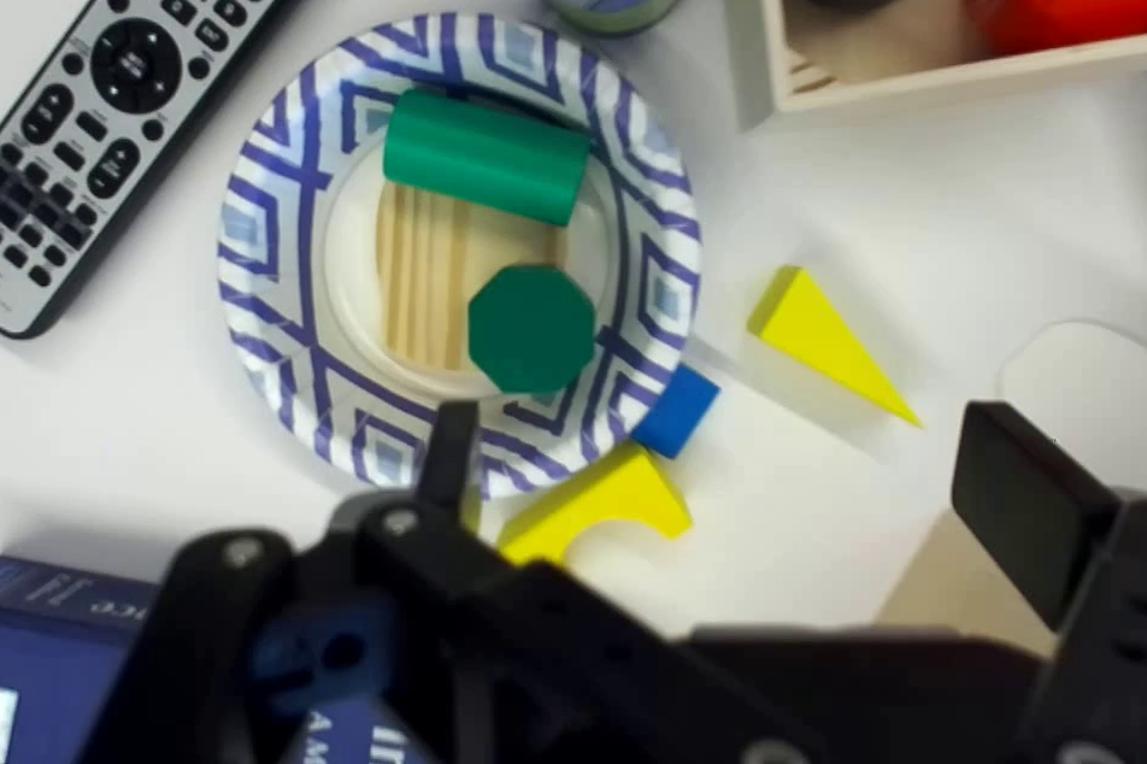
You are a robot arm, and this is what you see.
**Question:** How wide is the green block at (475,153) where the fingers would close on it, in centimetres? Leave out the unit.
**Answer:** 2.9

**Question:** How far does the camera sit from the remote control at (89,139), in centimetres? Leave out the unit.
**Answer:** 29.0

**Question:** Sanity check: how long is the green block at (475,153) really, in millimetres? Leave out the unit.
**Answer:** 62

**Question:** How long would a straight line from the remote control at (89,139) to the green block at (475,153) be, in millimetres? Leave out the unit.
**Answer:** 129

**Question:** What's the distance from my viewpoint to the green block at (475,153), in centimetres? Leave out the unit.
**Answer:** 27.4

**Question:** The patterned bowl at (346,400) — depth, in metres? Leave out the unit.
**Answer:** 0.294

